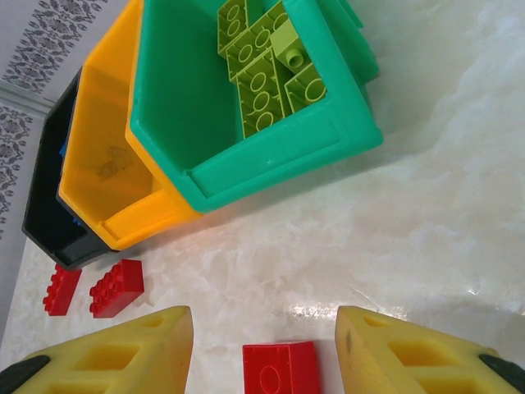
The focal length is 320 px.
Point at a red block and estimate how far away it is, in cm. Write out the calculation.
Location: (277, 368)
Edge pixels: (243, 370), (317, 367)
Size in the image = √((317 − 243)² + (370 − 367)²) = 74 px
True size ≈ 3.7 cm
Depth = focal length × true size ÷ size in the image = 320 × 3.7 ÷ 74 = 16.0 cm
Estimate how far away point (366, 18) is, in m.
0.190
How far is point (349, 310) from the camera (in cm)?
8.5
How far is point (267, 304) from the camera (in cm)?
19.2
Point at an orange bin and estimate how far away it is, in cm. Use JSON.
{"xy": [119, 180], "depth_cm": 29.2}
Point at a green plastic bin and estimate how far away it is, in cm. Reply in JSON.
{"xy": [184, 121], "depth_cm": 20.5}
